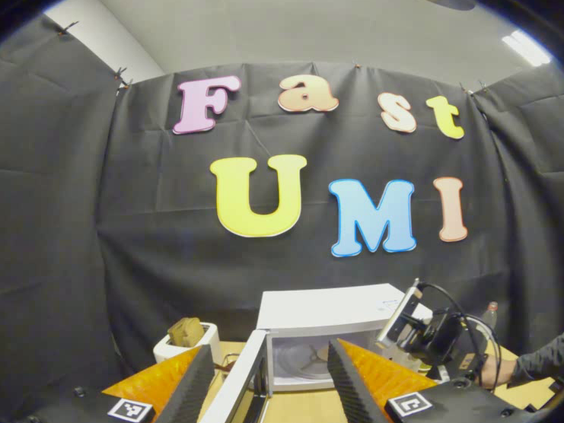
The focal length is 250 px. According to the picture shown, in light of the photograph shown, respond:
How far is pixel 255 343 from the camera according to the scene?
1.336 feet

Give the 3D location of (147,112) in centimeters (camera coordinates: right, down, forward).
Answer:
(-58.2, -52.6, 88.4)

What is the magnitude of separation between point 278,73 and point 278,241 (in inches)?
34.76

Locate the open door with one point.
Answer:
(236, 408)

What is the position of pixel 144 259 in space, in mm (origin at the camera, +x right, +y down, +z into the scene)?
(-505, 192, 779)

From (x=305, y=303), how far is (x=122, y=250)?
2.292 feet

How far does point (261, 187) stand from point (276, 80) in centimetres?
60.3

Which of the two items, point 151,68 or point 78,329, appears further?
point 151,68

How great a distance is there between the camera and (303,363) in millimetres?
604

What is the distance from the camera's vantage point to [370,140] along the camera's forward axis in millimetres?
943

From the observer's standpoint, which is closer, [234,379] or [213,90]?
[234,379]

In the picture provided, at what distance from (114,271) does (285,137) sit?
897 millimetres

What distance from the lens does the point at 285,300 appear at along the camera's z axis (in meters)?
0.661

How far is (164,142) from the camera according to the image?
0.871 m

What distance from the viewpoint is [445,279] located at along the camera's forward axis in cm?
86.7

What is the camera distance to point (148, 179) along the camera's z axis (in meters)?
0.834

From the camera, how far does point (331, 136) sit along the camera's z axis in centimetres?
93.5
